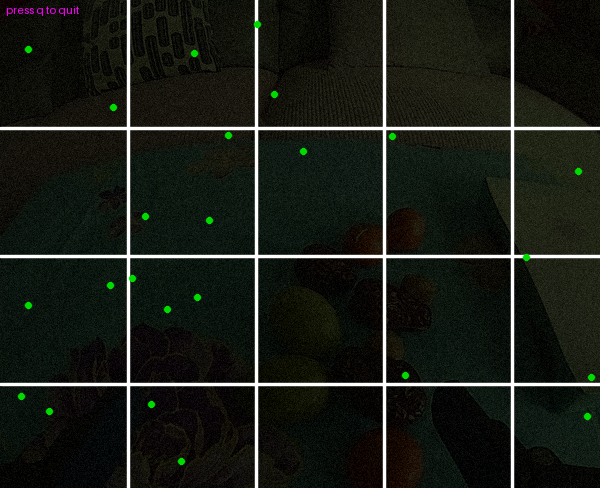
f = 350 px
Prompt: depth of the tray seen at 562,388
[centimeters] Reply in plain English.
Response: I'd estimate 16.0 cm.

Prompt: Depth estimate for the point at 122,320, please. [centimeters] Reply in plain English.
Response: Looks like 23.2 cm.

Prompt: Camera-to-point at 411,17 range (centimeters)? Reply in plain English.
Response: Looks like 67.3 cm.

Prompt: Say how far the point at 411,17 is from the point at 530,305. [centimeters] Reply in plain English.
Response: It's about 74.7 cm.

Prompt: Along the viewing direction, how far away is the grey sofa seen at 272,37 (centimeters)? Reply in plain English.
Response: Roughly 87.7 cm from the viewpoint.

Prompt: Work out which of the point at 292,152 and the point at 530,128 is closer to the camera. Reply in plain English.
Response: The point at 292,152 is in front.

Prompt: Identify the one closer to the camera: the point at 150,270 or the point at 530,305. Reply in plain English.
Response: The closer one is the point at 530,305.

